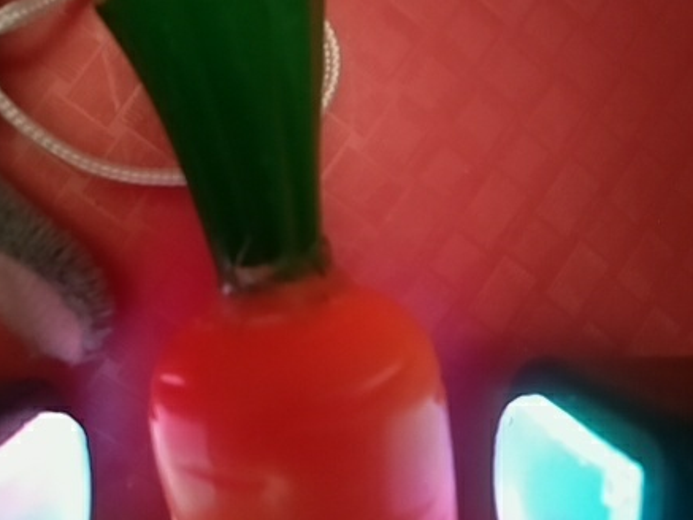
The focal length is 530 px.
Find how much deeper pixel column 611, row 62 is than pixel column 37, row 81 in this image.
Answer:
My estimate is 23 mm.
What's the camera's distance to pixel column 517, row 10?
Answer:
Roughly 92 mm from the viewpoint.
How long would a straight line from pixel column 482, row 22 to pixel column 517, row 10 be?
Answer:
That's roughly 7 mm.
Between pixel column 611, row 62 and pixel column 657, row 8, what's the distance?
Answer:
Just about 15 mm.
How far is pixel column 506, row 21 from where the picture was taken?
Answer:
92 mm.
